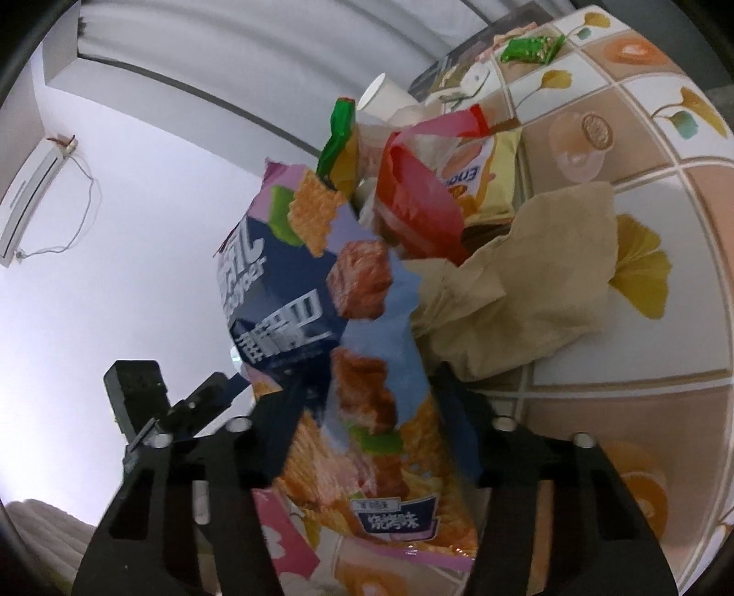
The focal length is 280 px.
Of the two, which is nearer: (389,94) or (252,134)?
(389,94)

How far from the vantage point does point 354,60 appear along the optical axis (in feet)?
2.527

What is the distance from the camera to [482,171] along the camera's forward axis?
6.26 inches

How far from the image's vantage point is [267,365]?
0.442ft

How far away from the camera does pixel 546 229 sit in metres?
0.104

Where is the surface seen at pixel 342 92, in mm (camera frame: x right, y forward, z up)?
(-127, 913, 862)

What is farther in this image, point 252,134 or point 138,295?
point 252,134

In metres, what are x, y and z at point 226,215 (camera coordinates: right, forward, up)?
(-0.651, 1.077, 0.382)

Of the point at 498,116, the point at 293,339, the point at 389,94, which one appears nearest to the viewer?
the point at 293,339

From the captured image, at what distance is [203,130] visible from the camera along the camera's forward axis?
0.938 meters

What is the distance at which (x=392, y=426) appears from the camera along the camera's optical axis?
0.309 feet

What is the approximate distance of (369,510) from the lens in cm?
10.0

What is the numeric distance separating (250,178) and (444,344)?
127.7 cm

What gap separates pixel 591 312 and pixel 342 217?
11.0 centimetres

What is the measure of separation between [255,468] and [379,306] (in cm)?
6.7

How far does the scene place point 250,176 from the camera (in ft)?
3.577

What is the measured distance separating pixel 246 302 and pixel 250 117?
140.8cm
